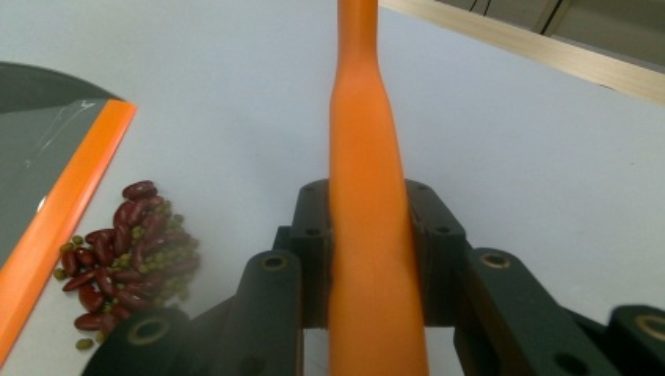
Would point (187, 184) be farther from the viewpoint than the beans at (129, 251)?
Yes
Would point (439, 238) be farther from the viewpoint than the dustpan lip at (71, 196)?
No
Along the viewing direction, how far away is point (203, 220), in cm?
I'd estimate 17.9 centimetres.
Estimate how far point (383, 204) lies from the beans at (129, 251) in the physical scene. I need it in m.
Best guess: 0.138 metres.
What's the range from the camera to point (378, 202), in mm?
91 millimetres or so.
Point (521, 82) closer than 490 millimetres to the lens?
Yes
